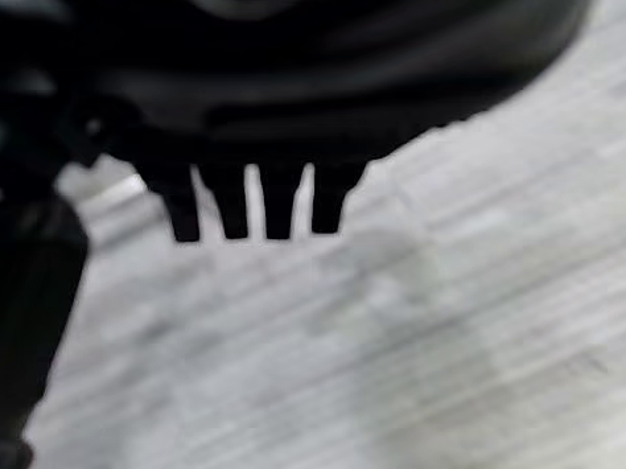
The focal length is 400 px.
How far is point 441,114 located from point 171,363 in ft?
2.475

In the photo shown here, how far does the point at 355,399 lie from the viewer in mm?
617

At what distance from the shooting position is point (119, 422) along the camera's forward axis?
2.316 ft

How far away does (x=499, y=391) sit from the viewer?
0.581m

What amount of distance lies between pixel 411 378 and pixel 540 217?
1.012ft

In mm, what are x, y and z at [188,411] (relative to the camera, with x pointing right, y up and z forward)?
(-224, -318, 680)

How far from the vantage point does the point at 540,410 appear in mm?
566

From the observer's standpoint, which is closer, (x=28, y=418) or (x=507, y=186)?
(x=28, y=418)

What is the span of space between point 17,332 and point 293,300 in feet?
2.076

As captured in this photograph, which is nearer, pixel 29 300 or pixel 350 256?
pixel 29 300

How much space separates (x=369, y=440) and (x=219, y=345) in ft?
0.967

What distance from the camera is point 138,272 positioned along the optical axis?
802 mm

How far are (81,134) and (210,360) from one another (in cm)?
69.8

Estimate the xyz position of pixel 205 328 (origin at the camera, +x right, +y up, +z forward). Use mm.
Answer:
(-203, -176, 721)

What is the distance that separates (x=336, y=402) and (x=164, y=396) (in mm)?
322

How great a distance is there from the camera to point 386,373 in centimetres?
61.8

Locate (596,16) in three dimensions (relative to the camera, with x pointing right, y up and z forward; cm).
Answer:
(45.3, 35.0, 70.9)

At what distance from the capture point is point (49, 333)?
0.242 ft

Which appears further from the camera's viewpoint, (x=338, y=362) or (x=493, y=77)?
(x=338, y=362)

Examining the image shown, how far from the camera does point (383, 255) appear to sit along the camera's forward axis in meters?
0.674

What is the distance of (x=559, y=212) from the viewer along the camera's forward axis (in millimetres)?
636
